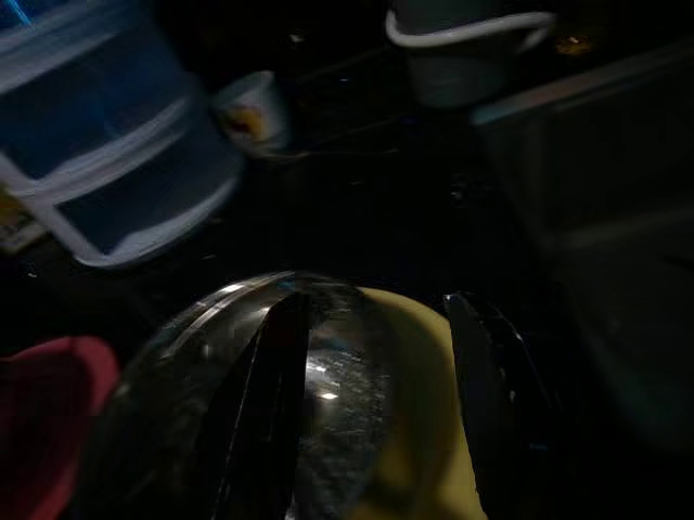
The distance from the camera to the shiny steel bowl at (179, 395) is 22 cm.
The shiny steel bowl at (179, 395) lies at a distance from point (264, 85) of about 39 cm.
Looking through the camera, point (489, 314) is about 9 cm away.
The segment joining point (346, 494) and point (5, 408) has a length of 26 cm.
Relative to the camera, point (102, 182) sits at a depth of 41 cm.
